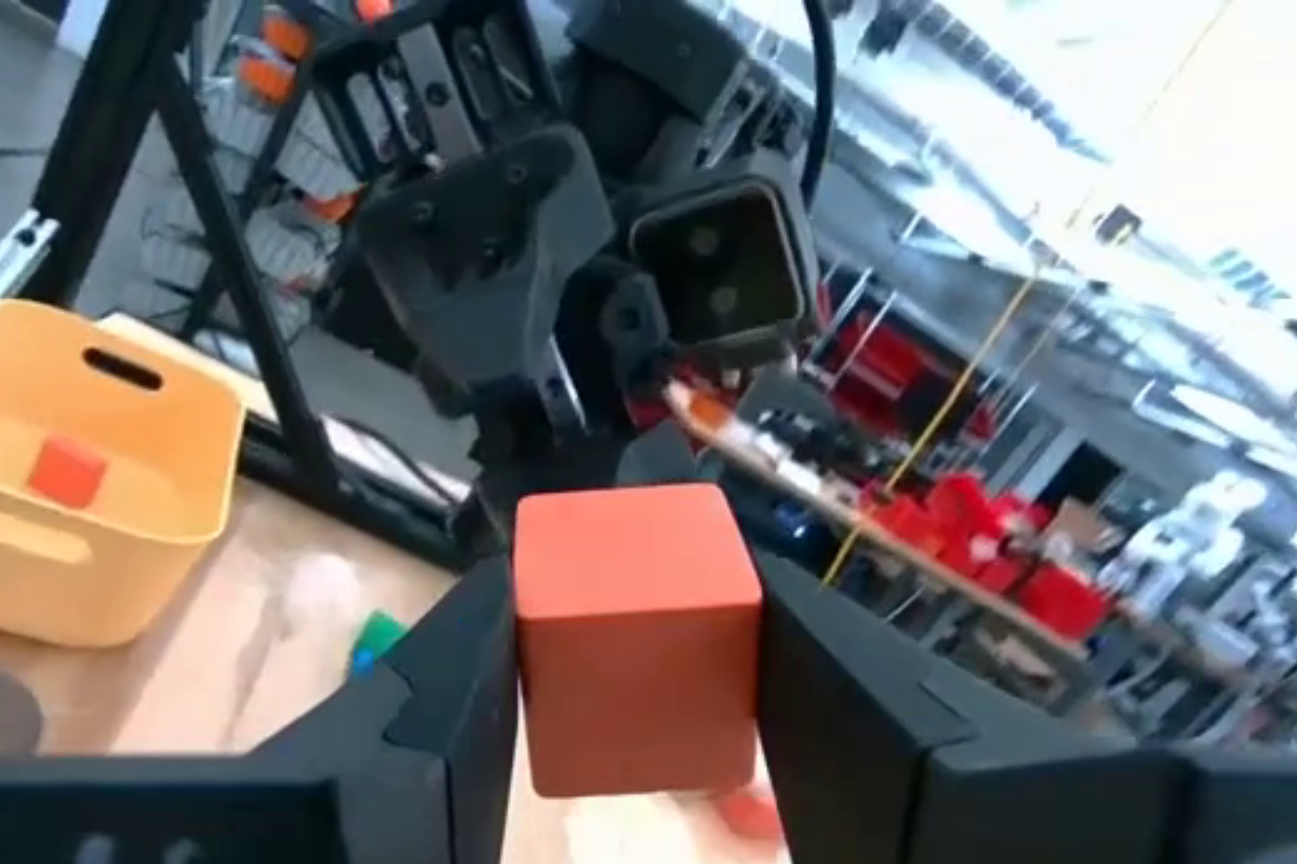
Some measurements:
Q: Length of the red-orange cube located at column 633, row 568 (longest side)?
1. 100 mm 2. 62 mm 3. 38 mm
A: 3
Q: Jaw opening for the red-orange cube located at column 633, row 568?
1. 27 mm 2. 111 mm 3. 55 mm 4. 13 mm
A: 1
